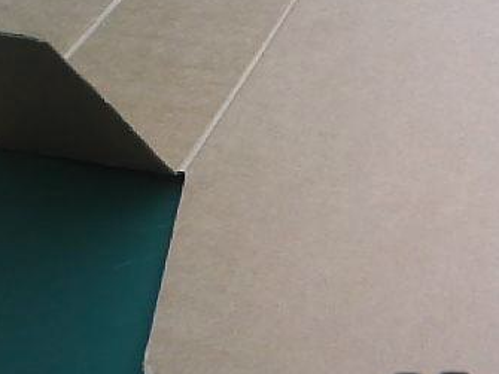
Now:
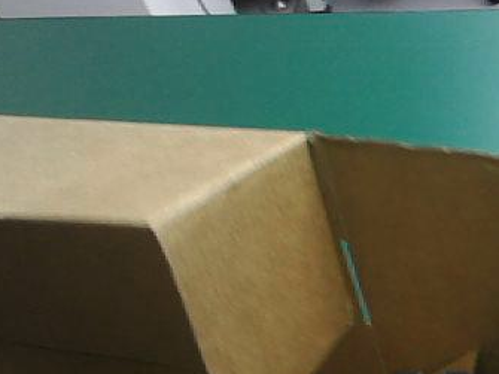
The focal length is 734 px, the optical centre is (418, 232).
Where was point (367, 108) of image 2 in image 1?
out of view
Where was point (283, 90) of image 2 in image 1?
out of view
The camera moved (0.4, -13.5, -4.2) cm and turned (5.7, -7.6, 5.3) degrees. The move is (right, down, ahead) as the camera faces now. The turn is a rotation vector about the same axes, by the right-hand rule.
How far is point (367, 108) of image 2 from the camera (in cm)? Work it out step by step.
Same point in image 1: out of view, so can't triangulate
Depth ≈ 59.2 cm
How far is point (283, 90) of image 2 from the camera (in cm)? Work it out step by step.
Same point in image 1: out of view, so can't triangulate
Depth ≈ 62.7 cm
